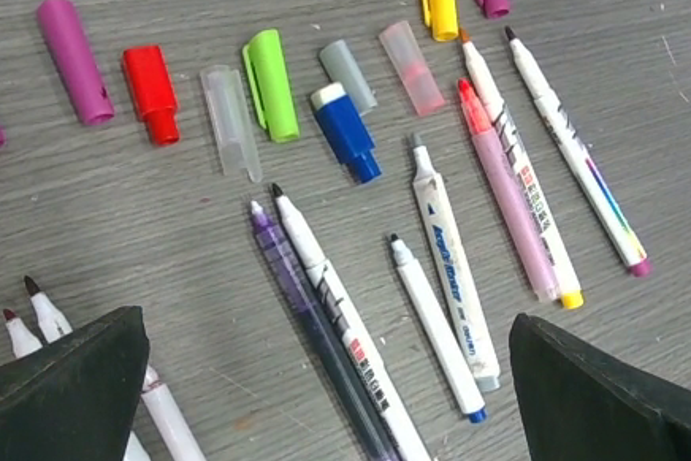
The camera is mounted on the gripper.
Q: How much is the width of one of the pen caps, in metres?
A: 0.016m
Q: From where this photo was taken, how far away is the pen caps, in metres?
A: 0.234m
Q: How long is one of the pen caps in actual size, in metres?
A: 0.042m
